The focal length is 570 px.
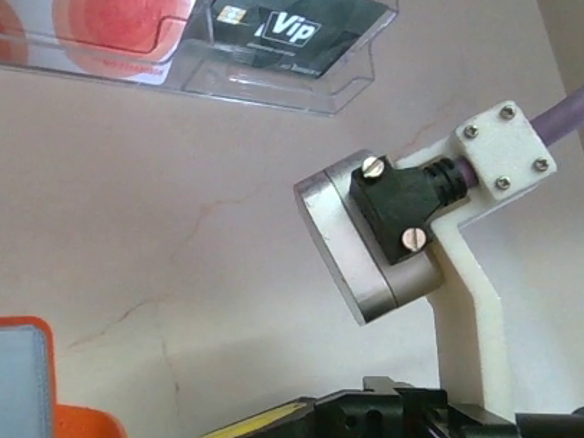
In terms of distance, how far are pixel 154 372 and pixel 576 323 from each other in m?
0.347

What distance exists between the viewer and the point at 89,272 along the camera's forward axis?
200mm

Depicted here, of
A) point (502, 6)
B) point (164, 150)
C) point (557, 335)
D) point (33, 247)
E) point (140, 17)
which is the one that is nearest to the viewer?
point (33, 247)

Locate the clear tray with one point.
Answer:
[341,88]

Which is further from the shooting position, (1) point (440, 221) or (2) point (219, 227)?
(2) point (219, 227)

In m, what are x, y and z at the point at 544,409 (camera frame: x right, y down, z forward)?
(0.162, 0.124, 0.374)

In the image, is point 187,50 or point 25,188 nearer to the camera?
point 25,188

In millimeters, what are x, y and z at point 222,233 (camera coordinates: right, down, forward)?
(-31, 6, 246)

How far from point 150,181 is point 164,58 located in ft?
0.167

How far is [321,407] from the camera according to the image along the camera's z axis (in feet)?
0.427

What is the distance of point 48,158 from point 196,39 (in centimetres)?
8.4

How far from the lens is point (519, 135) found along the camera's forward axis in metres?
0.138

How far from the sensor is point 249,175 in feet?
0.871

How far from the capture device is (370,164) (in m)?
0.139

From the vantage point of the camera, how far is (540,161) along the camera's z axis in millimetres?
136

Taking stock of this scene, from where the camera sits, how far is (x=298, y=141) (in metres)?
0.294

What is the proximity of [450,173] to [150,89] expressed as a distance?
0.150 metres

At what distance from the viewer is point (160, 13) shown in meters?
0.216
